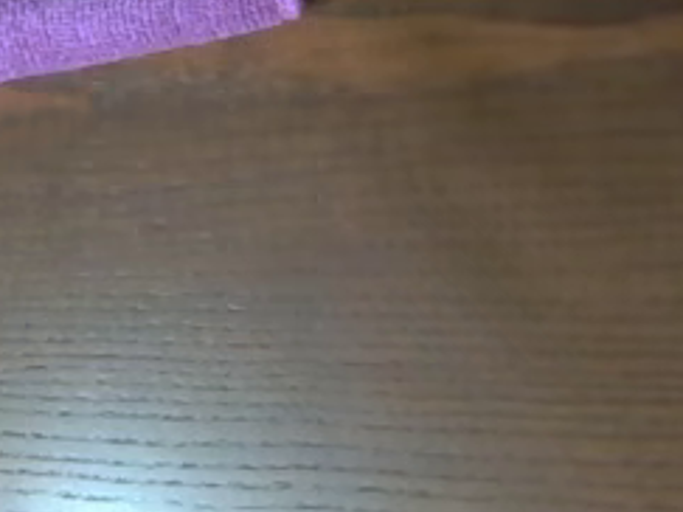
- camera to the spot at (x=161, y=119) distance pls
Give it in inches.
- About 9 inches
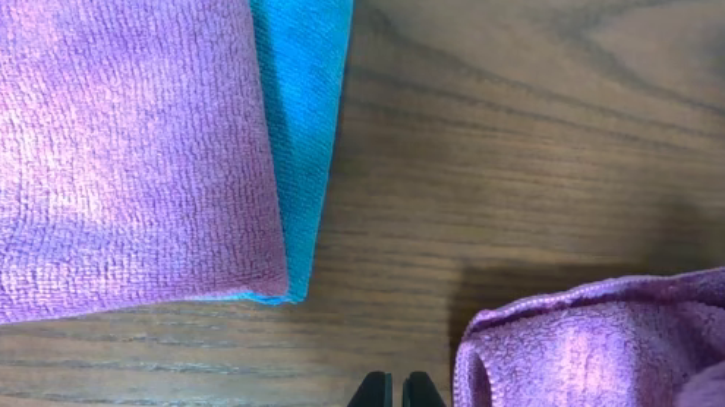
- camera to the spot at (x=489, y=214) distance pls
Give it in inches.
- About 8 inches
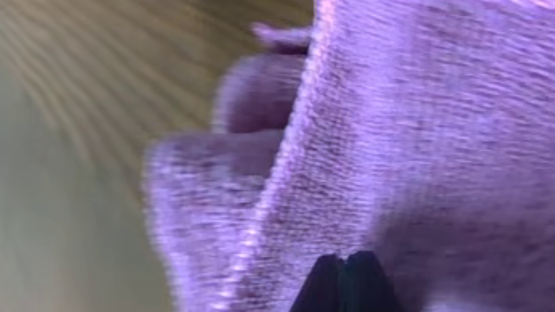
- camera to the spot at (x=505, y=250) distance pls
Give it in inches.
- About 4 inches
